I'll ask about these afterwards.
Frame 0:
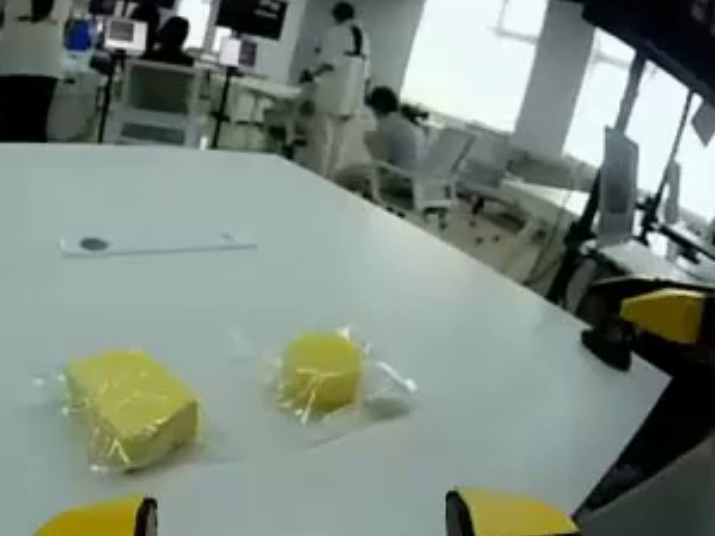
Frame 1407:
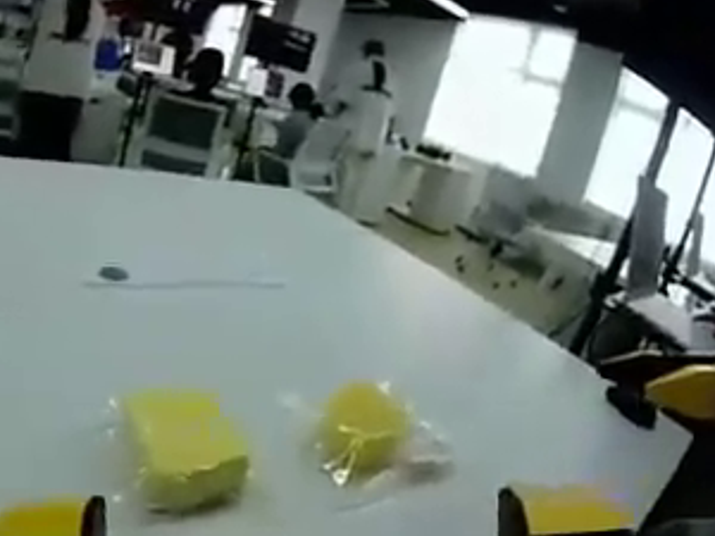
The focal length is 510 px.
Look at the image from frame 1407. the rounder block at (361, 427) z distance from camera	41.1 centimetres
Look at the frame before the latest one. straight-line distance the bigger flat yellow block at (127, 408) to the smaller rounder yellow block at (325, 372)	18.0 centimetres
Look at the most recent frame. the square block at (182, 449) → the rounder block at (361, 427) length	15.7 centimetres
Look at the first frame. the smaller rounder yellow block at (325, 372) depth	44.0 centimetres
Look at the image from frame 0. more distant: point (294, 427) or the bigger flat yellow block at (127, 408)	point (294, 427)
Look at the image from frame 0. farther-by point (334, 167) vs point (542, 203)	98.5 centimetres
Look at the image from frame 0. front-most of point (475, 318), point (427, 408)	point (427, 408)
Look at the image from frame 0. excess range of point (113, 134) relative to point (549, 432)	206.4 centimetres
